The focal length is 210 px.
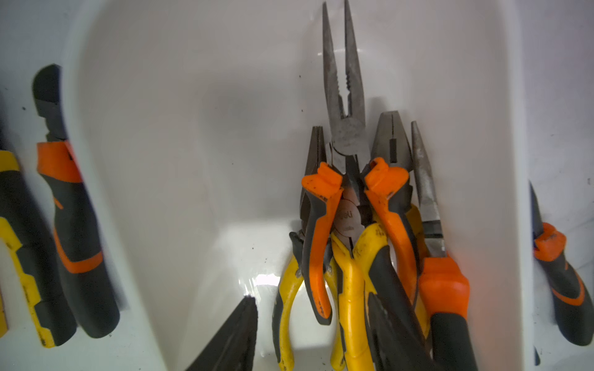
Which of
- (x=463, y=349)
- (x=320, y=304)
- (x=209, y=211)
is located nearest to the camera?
(x=463, y=349)

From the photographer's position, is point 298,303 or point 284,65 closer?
point 284,65

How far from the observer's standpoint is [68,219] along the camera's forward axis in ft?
0.41

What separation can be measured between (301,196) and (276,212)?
0.03 meters

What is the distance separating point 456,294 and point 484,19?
10.6 centimetres

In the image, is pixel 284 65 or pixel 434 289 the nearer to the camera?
pixel 434 289

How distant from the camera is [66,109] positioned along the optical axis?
0.07 metres

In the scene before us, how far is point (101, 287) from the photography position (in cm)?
14.1

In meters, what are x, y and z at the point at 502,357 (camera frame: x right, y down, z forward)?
(0.095, 0.079, 0.101)

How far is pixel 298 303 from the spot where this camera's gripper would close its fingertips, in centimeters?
6.8

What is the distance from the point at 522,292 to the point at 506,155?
55 millimetres

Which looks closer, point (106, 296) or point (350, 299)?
point (350, 299)

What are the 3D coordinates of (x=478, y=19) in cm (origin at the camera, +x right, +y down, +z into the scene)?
(6.2, -5.7, 7.6)

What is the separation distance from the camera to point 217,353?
63mm

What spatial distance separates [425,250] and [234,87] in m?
0.14

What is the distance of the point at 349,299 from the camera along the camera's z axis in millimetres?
116

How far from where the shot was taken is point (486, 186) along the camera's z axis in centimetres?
9.2

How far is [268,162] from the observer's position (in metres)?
0.14

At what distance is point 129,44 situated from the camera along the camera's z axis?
0.246 ft

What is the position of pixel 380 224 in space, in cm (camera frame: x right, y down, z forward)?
(4.0, 2.0, 11.5)

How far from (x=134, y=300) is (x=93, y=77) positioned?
7.7 centimetres

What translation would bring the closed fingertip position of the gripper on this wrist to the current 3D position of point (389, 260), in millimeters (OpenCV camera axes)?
(43, -14, 14)

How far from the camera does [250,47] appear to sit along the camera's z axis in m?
0.12

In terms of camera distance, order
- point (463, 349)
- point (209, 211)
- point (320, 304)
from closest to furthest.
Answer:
point (463, 349) < point (320, 304) < point (209, 211)

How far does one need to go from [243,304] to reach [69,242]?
12.7 centimetres

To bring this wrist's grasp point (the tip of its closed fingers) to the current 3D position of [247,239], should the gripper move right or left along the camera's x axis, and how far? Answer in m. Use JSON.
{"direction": "left", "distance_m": 0.041}

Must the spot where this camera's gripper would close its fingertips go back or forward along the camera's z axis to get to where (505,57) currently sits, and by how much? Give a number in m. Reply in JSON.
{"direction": "back", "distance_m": 0.022}
